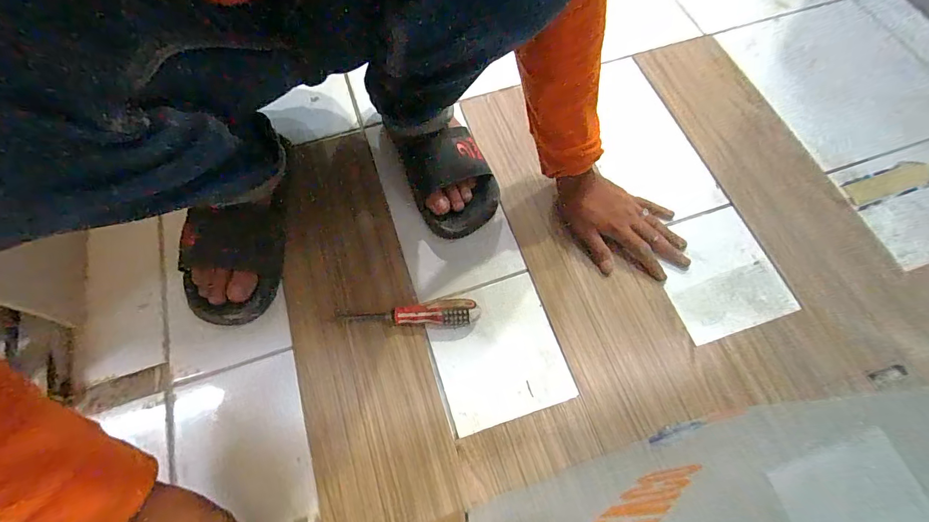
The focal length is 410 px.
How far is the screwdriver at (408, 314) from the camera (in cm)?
49.9
